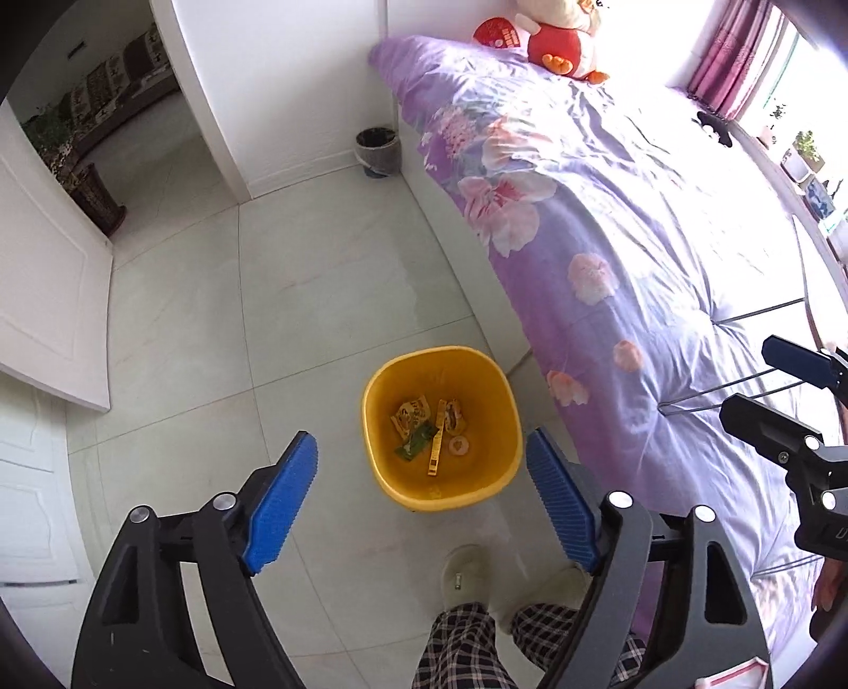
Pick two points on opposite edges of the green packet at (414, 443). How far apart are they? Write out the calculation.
Physical size ~ 9.2 cm
Edges: (401, 457), (433, 425)
Size in the image = sqrt((433 - 401)**2 + (457 - 425)**2) = 45 px
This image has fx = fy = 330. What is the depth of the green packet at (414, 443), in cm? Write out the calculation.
Depth = focal length * physical size / size in the image = 330 * 9.2 / 45 = 67.5 cm
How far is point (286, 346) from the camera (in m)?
0.873
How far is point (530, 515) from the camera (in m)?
0.729
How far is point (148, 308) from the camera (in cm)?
90.6
